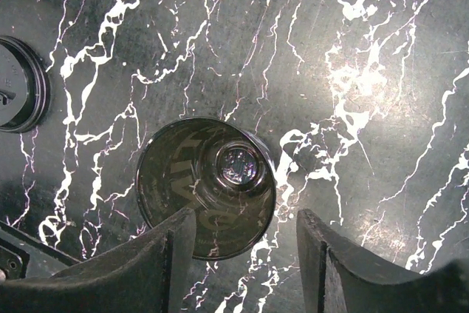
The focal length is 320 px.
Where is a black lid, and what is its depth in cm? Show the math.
Pixel: (6, 84)
Edges: (6, 36), (6, 131)
Apparent span = 131 - 36 = 95 px
Physical span: about 8.6 cm
Depth = focal length * physical span / apparent span = 320 * 8.6 / 95 = 29.0 cm
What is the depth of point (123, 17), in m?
0.274
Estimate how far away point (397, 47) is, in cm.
24.1
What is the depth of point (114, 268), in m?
0.078
